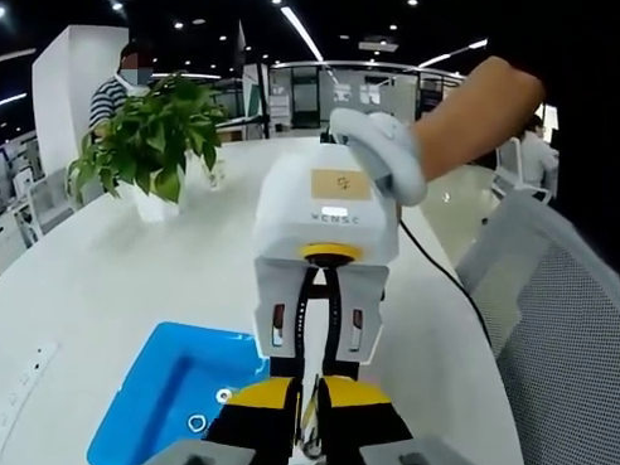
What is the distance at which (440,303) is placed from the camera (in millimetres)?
315

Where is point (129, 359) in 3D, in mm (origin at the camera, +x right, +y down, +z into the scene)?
(-216, 146, 235)

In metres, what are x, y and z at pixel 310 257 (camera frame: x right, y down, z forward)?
(0.000, 0.011, 0.116)

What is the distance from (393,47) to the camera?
4533mm

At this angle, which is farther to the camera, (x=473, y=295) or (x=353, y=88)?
(x=353, y=88)

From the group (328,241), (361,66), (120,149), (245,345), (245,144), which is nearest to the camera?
(328,241)

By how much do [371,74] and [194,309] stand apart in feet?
21.342

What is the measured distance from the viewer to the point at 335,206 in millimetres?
105

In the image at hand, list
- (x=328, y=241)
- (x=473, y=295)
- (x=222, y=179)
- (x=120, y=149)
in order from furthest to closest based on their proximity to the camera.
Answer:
(x=222, y=179) > (x=120, y=149) > (x=473, y=295) > (x=328, y=241)

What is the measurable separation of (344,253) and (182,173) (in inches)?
20.21

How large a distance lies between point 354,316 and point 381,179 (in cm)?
8.7

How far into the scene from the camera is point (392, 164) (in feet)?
0.375

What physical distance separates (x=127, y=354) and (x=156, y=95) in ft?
1.754

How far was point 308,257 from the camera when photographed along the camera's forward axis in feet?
0.384

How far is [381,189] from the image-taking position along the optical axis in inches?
4.82

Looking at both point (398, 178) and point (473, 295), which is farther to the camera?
point (473, 295)

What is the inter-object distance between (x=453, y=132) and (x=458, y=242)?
7.154 feet

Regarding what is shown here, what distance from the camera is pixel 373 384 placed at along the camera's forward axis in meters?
0.220

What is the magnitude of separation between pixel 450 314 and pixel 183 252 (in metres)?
0.444

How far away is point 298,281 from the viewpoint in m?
0.163

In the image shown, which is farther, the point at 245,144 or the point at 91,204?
the point at 245,144

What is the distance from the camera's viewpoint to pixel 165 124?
0.434 meters

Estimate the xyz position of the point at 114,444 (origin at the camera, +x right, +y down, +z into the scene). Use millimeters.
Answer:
(-162, 168, 118)
